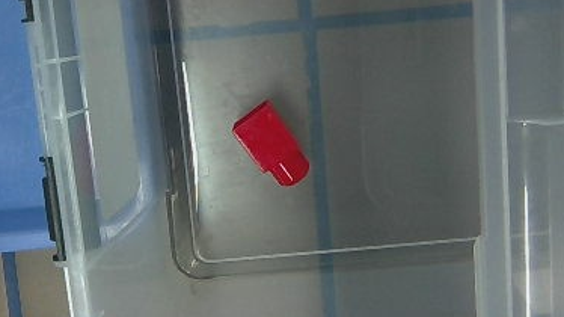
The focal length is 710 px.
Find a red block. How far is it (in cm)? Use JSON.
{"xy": [261, 130], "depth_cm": 47.7}
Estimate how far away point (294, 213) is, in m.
0.51
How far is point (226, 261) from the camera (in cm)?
51.6
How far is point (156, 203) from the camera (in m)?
0.48
